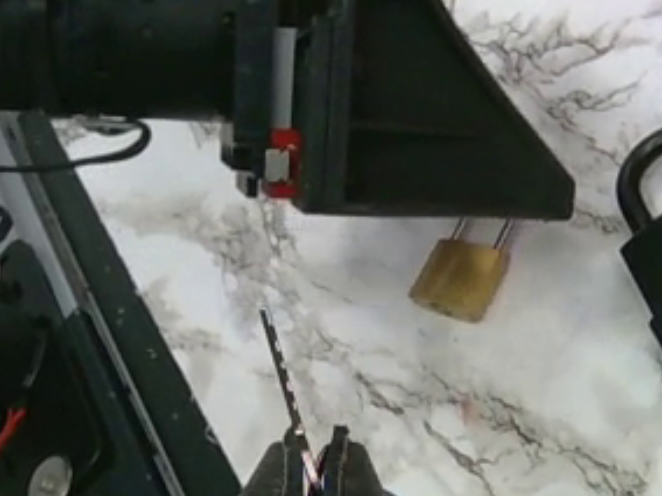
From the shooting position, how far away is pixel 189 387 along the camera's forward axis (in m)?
0.413

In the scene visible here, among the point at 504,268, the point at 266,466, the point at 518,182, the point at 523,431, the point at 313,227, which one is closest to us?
the point at 266,466

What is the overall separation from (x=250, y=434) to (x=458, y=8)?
0.699 feet

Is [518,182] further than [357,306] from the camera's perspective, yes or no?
No

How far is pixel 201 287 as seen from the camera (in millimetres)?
442

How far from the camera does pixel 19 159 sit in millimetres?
629

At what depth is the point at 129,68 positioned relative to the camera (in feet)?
0.876

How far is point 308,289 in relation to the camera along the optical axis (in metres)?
0.397

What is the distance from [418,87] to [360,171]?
28 mm

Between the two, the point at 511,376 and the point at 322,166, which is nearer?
the point at 322,166

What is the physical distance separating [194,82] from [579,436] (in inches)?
6.33

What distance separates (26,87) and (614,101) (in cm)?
20.7

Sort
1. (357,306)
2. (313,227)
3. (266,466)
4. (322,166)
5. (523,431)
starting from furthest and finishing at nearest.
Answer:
(313,227) > (357,306) > (523,431) > (322,166) > (266,466)

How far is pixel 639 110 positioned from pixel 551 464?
0.136 metres

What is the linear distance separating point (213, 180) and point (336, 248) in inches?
4.28

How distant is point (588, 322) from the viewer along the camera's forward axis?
1.003 ft

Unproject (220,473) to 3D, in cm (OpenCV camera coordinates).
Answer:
(-4.6, 9.4, 37.6)

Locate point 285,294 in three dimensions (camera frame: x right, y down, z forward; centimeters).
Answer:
(-2.0, 2.1, 40.4)

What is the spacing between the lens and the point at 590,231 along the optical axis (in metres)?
0.323

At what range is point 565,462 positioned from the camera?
11.22 inches

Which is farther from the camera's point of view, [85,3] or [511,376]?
[511,376]

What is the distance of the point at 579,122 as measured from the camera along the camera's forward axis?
351 millimetres

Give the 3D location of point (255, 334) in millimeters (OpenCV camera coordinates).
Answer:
(-33, 38, 403)
